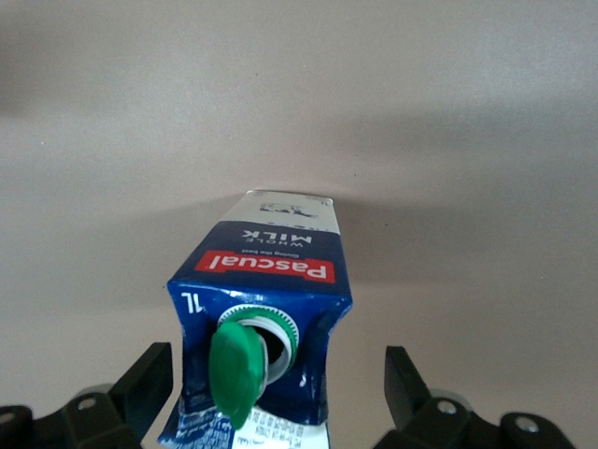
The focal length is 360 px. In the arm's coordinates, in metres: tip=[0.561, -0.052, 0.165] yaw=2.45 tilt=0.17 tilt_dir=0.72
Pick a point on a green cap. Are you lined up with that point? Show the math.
Green cap: pixel (237, 362)
Spot straight below the gripper: (279, 365)
Offset right in the image: about -0.010 m
Offset up in the image: about 0.027 m
Image right, in the arm's axes = (cos(yaw), sin(yaw)) = (cos(2.45), sin(2.45)) = (-0.770, 0.638)
Image up, in the arm's axes = (-sin(yaw), cos(yaw)) = (-0.638, -0.770)
Move = offset right * image right + offset up * image up = -0.010 * (-0.770, 0.638) + 0.027 * (-0.638, -0.770) = (-0.010, -0.027) m
New position = tip + move = (0.561, -0.052) + (-0.010, -0.027) = (0.551, -0.079) m
Distance to move = sqrt((-0.010)^2 + (-0.027)^2) = 0.029 m
Lined up (within 0.02 m)? 0.029 >= 0.02, so no
